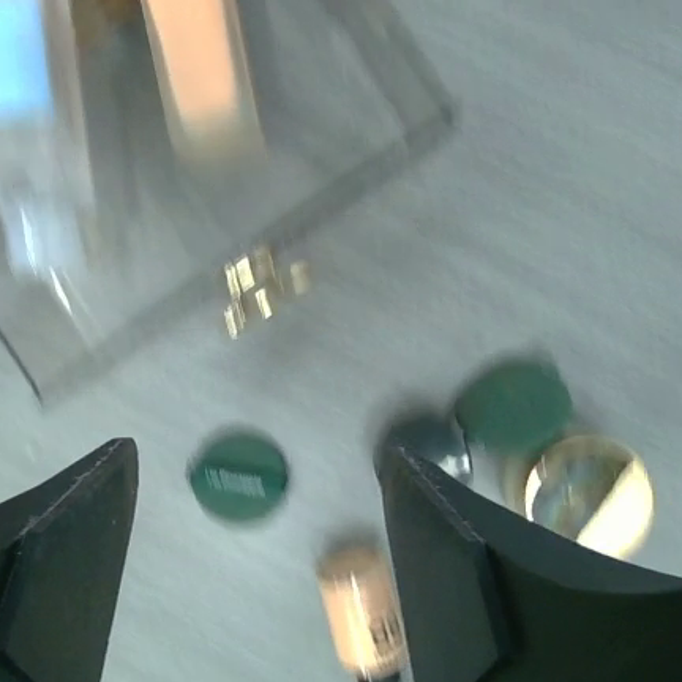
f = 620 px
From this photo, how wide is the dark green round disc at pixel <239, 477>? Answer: Looks like 2.0 inches.
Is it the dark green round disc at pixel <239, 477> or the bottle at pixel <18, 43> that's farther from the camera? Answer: The farther one is the dark green round disc.
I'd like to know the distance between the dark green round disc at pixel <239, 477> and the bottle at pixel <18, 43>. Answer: They're about 8.4 inches apart.
